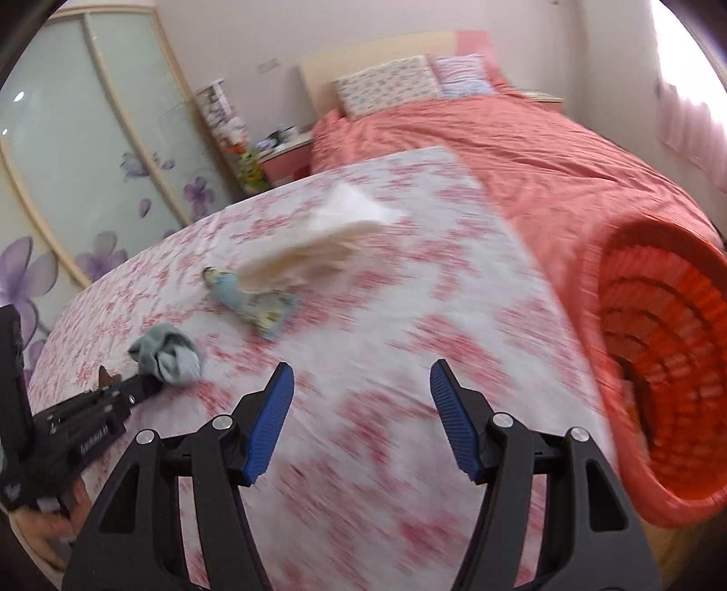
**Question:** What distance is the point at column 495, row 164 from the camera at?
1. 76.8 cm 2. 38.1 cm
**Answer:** 1

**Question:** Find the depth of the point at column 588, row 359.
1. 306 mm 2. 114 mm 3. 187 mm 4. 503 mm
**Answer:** 2

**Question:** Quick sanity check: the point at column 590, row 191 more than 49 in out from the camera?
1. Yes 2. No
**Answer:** 2

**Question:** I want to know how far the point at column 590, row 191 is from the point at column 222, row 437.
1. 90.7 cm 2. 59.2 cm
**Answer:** 1

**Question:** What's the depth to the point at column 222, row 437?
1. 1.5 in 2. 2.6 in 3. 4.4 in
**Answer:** 2

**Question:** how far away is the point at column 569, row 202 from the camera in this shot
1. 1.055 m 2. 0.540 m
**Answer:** 2

